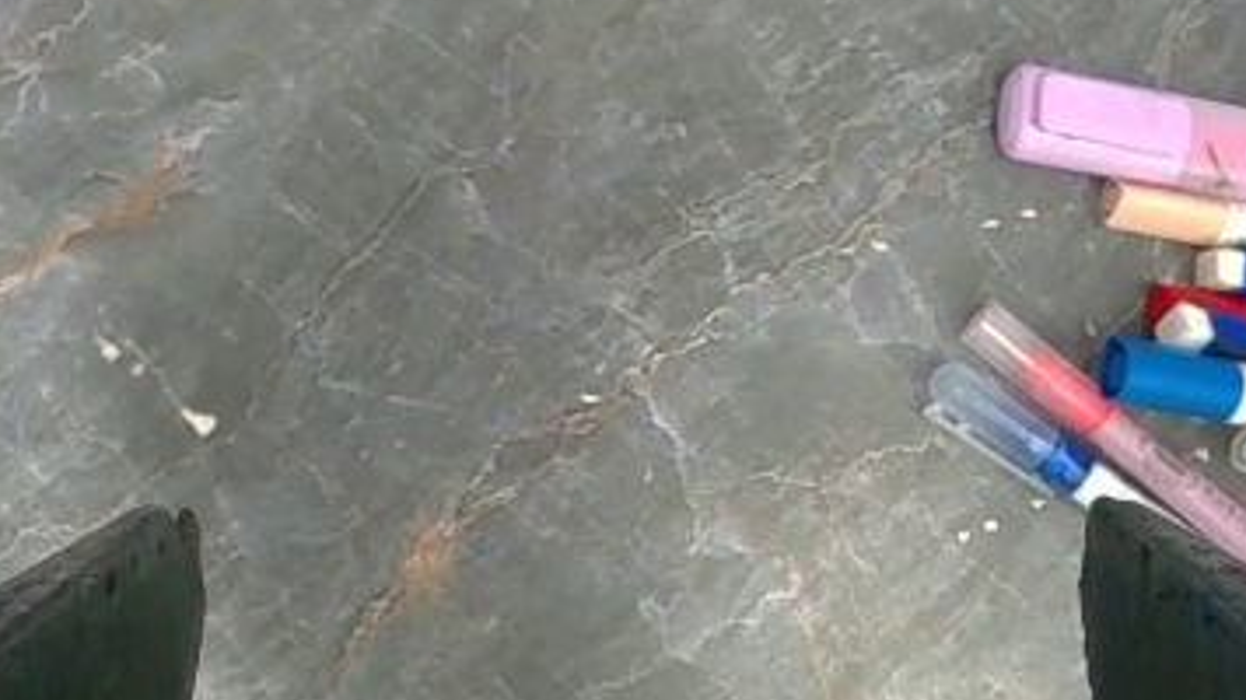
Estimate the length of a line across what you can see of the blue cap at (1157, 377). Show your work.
Physical size ≈ 3.5 cm
Edge pixels: (1099, 364), (1245, 399)
Size in pixels = √((1245 - 1099)² + (399 - 364)²) = 150 px
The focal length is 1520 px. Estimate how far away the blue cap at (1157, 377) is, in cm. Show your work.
Distance from the camera = focal length · physical size / size in pixels = 1520 · 3.5 / 150 = 35.5 cm
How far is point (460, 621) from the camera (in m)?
0.334
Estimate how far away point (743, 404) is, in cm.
35.3
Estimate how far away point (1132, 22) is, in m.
0.386
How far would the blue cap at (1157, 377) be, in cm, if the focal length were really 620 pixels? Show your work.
Distance from the camera = focal length · physical size / size in pixels = 620 · 3.5 / 150 = 14.5 cm
